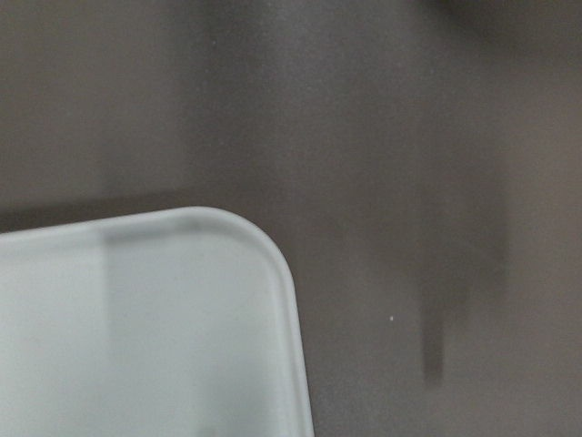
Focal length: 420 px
| estimated depth of the point at (x=364, y=124) (mm) | 163 |
| depth reading for the point at (x=190, y=231) (mm) | 165 |
| estimated 3D distance, the point at (x=467, y=248) to the point at (x=190, y=231) (mm) | 111 |
| the point at (x=467, y=248) camera range (mm) | 169 |
